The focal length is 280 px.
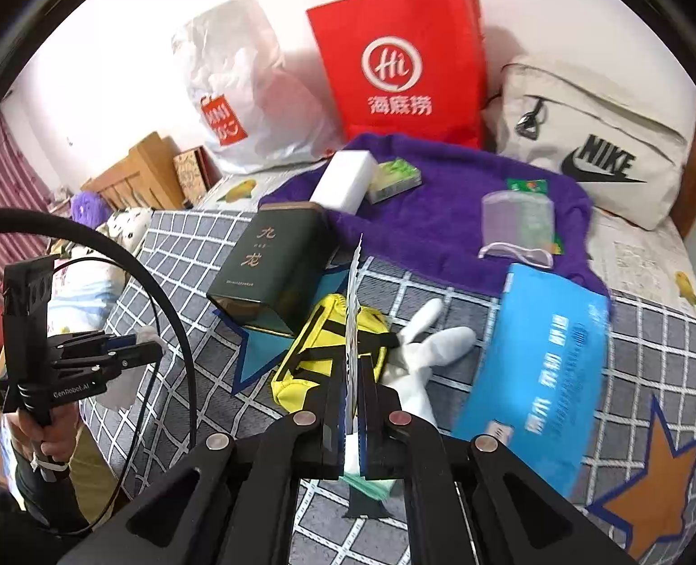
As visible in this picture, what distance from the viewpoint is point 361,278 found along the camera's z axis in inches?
10.61

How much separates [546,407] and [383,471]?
11.3 cm

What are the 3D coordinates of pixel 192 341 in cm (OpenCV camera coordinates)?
(-17.4, 6.4, 26.8)

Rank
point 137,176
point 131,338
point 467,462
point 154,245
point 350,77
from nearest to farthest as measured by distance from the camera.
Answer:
point 467,462, point 131,338, point 350,77, point 154,245, point 137,176

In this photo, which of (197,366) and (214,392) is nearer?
(214,392)

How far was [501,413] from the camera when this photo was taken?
122 millimetres

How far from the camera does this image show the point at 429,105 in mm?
313

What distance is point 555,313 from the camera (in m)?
0.144

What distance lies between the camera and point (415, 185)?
334 mm

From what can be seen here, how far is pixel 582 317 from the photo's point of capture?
0.135m

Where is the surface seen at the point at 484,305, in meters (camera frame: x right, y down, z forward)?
(0.121, 0.019, 0.224)

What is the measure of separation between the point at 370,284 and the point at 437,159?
23.1cm

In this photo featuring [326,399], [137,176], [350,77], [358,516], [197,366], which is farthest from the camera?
[137,176]

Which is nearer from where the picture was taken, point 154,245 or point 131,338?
point 131,338

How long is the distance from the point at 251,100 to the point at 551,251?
436 mm

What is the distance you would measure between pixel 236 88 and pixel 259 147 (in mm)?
114

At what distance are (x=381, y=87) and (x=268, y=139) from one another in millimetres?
195

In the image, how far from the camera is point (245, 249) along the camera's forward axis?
245 mm

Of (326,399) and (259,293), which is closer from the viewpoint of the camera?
(326,399)

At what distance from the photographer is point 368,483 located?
142 millimetres

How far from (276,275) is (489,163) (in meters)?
0.312

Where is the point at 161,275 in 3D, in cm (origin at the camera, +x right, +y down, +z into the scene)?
(-29.2, -1.3, 36.3)

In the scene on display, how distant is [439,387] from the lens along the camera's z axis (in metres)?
0.194
